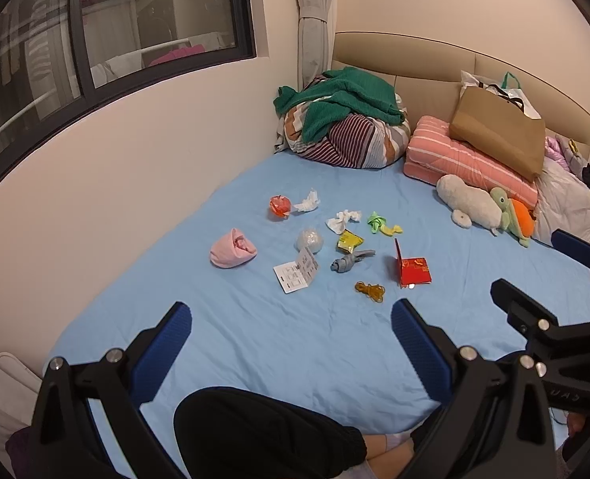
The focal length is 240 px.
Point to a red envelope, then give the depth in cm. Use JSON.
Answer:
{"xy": [412, 270], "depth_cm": 58.2}

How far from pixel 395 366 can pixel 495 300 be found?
39.2 centimetres

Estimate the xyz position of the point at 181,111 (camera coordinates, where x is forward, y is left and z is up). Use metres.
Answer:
(0.672, 0.379, 0.427)

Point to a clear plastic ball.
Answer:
[309,240]

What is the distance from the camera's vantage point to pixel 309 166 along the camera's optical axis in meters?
1.027

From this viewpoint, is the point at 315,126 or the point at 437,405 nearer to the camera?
the point at 437,405

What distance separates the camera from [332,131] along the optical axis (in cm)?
93.3

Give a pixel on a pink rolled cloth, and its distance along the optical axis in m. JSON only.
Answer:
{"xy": [233, 249], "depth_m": 0.607}

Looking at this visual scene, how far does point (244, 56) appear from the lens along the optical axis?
871mm

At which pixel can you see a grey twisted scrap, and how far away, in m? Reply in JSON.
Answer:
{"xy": [349, 261], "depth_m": 0.599}

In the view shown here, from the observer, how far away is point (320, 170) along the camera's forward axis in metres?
1.001

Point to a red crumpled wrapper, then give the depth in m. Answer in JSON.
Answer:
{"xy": [280, 206], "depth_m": 0.733}

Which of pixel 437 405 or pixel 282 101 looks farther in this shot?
pixel 282 101

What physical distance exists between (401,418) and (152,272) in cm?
75.4

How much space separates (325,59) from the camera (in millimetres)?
1021

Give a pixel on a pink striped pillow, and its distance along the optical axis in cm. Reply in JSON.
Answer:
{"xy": [468, 160], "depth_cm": 70.8}

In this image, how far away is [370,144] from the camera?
87.0 cm

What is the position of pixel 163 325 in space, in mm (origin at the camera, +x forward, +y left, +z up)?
(87, 55, -37)

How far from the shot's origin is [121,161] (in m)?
0.562

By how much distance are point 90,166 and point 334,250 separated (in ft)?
2.432

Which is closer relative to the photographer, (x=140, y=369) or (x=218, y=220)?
(x=140, y=369)

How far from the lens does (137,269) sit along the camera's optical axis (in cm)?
66.1

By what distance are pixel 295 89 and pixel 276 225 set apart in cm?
82.3
